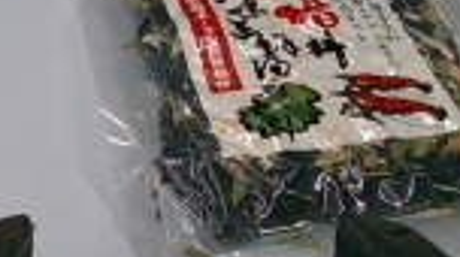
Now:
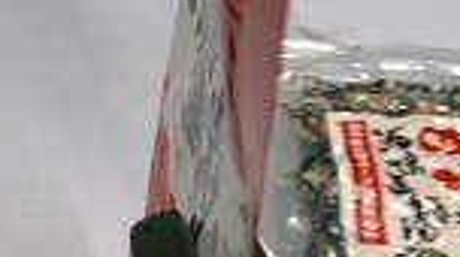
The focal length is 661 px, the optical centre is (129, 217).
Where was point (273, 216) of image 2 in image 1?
[116, 87]
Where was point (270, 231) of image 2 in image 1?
[117, 103]
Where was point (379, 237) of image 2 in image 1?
[232, 83]
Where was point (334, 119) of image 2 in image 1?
out of view
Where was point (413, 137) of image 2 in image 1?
out of view
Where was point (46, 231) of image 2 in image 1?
out of view
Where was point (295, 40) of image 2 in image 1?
out of view
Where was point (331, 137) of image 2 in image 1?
out of view
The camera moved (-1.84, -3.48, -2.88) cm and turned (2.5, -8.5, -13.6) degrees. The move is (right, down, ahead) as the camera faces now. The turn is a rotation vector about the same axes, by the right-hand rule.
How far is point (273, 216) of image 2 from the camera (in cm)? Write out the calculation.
Same point in image 1: (116, 87)
Lens distortion: small
Without the rotation = (116, 87) rotated by (-2.5, 8.5, 13.6) degrees = (241, 127)
Shift in y = 127 − 216 = -89 px
Pixels from centre = 127 − 217 = -90 px
Depth = (focal length × move down − pixels from centre × move ahead) ÷ shift = (661 × (-3.48) − (-90) × (-2.88)) ÷ (-89) = (-2300.28 − 259.2) ÷ (-89) = -2559.48 ÷ (-89) = 28.8 cm
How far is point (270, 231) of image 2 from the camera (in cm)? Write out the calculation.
Same point in image 1: (117, 103)
Lens distortion: small
Without the rotation = (117, 103) rotated by (-2.5, 8.5, 13.6) degrees = (238, 143)
Shift in y = 143 − 231 = -88 px
Pixels from centre = 143 − 217 = -74 px
Depth = (focal length × move down − pixels from centre × move ahead) ÷ shift = (661 × (-3.48) − (-74) × (-2.88)) ÷ (-88) = (-2300.28 − 213.12) ÷ (-88) = -2513.4 ÷ (-88) = 28.6 cm
